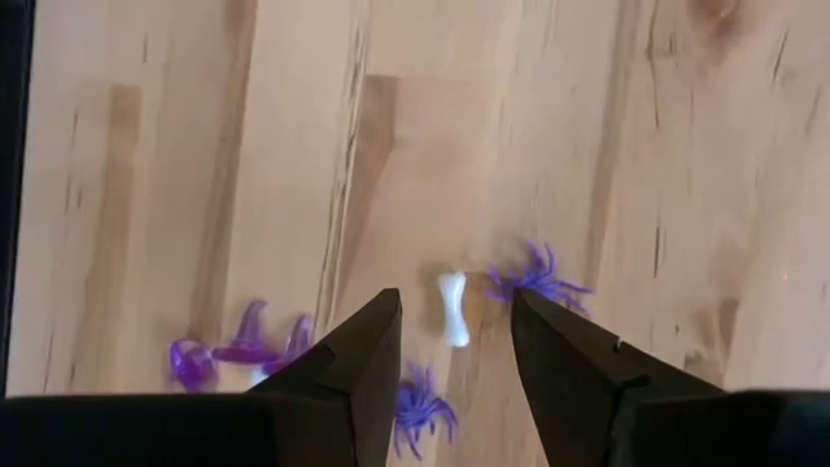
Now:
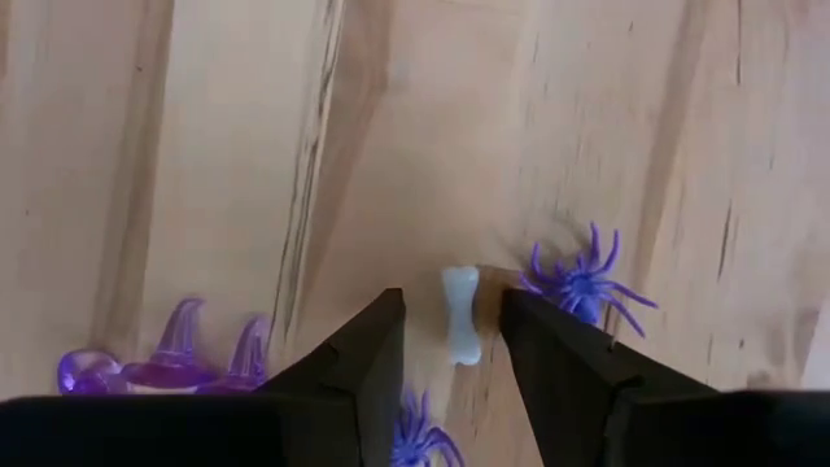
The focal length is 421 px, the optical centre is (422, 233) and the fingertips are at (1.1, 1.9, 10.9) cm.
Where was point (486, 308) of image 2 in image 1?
[472, 303]
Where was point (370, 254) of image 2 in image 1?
[385, 266]
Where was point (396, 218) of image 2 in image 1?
[403, 239]
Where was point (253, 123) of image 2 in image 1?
[300, 176]
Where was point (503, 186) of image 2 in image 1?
[482, 211]
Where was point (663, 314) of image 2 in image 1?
[611, 304]
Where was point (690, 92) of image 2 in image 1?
[621, 136]
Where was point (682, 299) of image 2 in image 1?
[626, 292]
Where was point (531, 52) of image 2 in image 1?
[499, 112]
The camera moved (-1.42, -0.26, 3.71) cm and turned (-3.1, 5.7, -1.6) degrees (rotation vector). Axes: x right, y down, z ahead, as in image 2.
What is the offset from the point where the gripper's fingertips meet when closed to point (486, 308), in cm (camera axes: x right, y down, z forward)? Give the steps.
Match in image 1: (472, 303)
Lens distortion: small
With the camera's turn undone = (472, 303) rotated by (3.1, -5.7, 1.6) degrees = (428, 280)
Parallax in x = 428 - 486 = -58 px
Pixels from centre = 428 - 422 = 6 px
Depth = (focal length * move right - pixels from centre * move ahead) / parallax = (421 * (-1.42) - 6 * 3.71) / (-58) = (-597.82 - 22.26) / (-58) = -620.08 / (-58) = 10.7 cm
Right of the camera = (x - centre x) * depth / focal length = (486 - 422) * 10.7 / 421 = 1.6 cm
Down from the camera = (y - centre y) * depth / focal length = (308 - 233) * 10.7 / 421 = 1.9 cm
Offset = (right, down, depth) - fingertips = (1.6, 1.9, 10.7) - (1.1, 1.9, 10.9) = (0.5, 0.0, -0.2) cm
Would the fingertips close on that exact spot? yes
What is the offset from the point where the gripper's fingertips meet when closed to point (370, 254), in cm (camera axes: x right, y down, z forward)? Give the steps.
Match in image 1: (385, 266)
Lens distortion: small
With the camera's turn undone = (385, 266) rotated by (3.1, -5.7, 1.6) degrees = (342, 242)
Parallax in x = 342 - 370 = -28 px
Pixels from centre = 342 - 422 = -80 px
Depth = (focal length * move right - pixels from centre * move ahead) / parallax = (421 * (-1.42) - (-80) * 3.71) / (-28) = (-597.82 - (-296.8)) / (-28) = -301.02 / (-28) = 10.8 cm
Right of the camera = (x - centre x) * depth / focal length = (370 - 422) * 10.8 / 421 = -1.3 cm
Down from the camera = (y - centre y) * depth / focal length = (254 - 233) * 10.8 / 421 = 0.5 cm
Offset = (right, down, depth) - fingertips = (-1.3, 0.5, 10.8) - (1.1, 1.9, 10.9) = (-2.4, -1.4, -0.1) cm
Would the fingertips close on that exact spot? maybe
